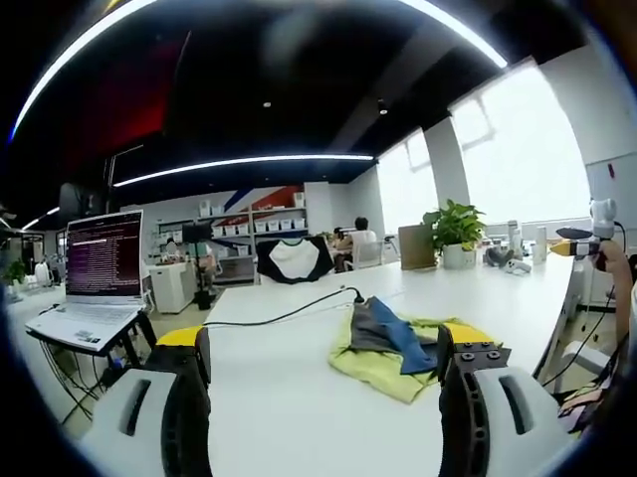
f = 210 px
how far away is the crumpled garment at pixel (391,350) from the camera in this shot
[cm]
34 cm
Along the viewing direction, how far away is the spot at pixel (171,281)? [cm]
254 cm
What's the as-the-crow-flies distance from the crumpled garment at pixel (391,350) to the spot at pixel (353,330)? [cm]
14 cm
